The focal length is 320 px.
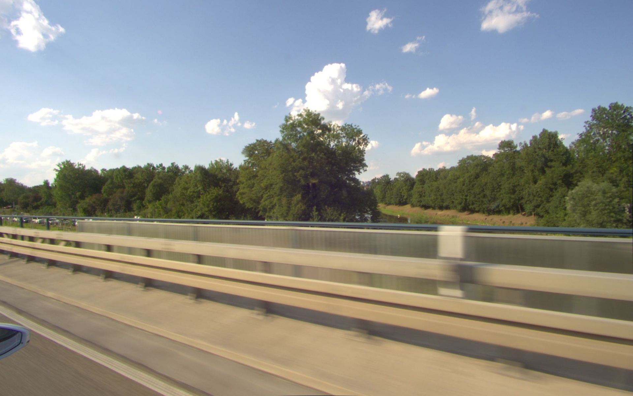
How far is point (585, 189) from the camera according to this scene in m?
62.8

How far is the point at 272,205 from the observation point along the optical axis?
2135 inches

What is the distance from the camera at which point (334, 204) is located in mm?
47327

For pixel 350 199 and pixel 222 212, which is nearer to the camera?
pixel 350 199

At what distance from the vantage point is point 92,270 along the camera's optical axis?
6.93m

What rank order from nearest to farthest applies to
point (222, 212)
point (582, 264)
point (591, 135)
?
1. point (582, 264)
2. point (222, 212)
3. point (591, 135)

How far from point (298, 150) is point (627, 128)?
257 feet

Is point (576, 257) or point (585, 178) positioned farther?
point (585, 178)

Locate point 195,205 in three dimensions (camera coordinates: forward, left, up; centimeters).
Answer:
(7358, 2756, -22)

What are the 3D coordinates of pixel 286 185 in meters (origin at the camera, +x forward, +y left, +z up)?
(49.59, 4.58, 2.71)

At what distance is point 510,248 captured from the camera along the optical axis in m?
3.42

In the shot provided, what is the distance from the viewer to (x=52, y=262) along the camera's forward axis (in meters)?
7.59

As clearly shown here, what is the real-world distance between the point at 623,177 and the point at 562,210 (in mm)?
17438

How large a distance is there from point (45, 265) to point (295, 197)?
3822 centimetres

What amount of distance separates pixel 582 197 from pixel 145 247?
80355 millimetres

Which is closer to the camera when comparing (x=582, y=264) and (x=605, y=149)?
(x=582, y=264)

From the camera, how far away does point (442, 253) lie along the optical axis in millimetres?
3719

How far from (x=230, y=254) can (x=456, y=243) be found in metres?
2.84

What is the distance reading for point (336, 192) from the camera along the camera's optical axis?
52.5 m

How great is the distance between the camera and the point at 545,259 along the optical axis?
10.7 ft

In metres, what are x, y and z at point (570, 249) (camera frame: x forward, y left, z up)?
(3.17, -2.48, -0.43)

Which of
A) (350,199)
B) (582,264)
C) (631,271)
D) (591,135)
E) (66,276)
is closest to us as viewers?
(631,271)

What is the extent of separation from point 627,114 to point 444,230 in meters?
98.6
